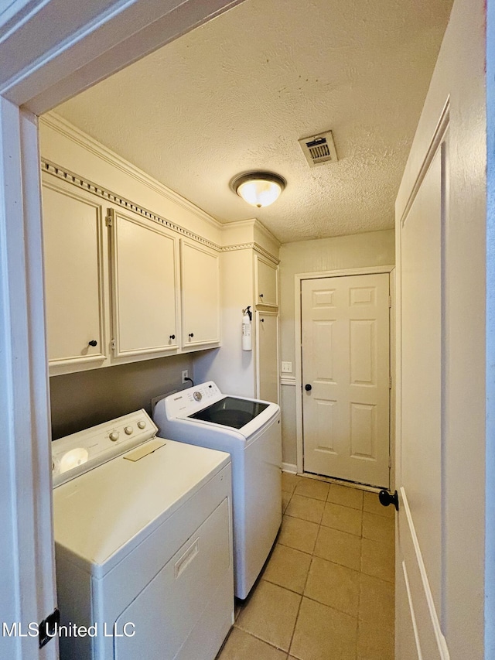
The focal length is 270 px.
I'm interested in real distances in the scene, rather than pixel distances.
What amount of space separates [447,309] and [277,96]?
3.39 ft

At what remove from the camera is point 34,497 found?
0.57 meters

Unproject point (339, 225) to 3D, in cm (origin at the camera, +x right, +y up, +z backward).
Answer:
(81, 92, -234)

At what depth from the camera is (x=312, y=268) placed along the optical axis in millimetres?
2711

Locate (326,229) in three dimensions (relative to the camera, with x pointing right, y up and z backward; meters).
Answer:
(0.72, 0.92, -2.42)

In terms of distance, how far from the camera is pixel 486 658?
0.83 feet

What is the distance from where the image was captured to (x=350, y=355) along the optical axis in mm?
2590

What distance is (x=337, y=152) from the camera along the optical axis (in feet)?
4.38

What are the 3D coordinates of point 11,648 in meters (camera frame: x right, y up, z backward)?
(-0.48, -0.65, -0.54)

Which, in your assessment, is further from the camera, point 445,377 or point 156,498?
point 156,498

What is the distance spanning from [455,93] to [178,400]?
1.86 metres

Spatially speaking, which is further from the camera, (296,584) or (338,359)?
(338,359)

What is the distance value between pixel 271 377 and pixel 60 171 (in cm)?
208

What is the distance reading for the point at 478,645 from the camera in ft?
0.90

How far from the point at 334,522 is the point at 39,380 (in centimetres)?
238

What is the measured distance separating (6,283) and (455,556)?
34.8 inches

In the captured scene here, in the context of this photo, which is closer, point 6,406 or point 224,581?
point 6,406

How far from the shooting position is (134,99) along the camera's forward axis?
100 centimetres

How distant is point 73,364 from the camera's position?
114 cm

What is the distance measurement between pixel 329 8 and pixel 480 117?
2.54 feet

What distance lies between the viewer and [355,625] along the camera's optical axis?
139cm

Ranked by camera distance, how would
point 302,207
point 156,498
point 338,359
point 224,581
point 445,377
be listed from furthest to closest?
point 338,359
point 302,207
point 224,581
point 156,498
point 445,377

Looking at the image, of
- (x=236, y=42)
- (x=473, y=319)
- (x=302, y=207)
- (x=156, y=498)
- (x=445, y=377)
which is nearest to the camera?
(x=473, y=319)
